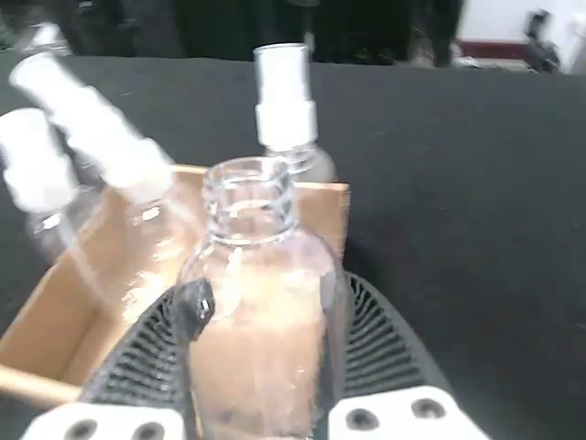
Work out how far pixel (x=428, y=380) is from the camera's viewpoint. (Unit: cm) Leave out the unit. 8.5
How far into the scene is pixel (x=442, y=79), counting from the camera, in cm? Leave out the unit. 38.3
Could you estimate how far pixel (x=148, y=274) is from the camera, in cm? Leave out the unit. 27.2
